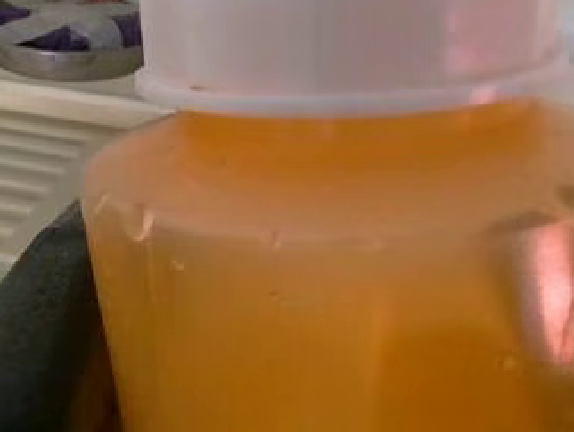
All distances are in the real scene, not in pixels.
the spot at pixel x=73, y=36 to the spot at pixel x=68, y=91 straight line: 2 inches
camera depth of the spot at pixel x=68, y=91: 19 inches
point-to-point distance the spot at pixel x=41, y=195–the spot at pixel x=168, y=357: 24 inches
